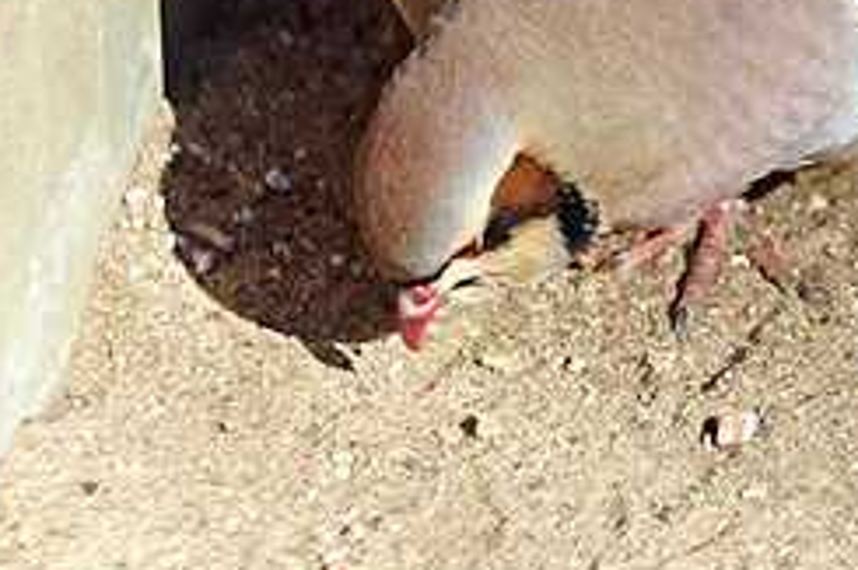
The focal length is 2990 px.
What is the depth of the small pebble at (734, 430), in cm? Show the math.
Endpoints: (700, 435), (761, 422)
Real size ~ 7.9 cm
Size in the image = sqrt((761 - 700)**2 + (435 - 422)**2) = 62 px
Distance = focal length * real size / size in the image = 2990 * 7.9 / 62 = 381.0 cm
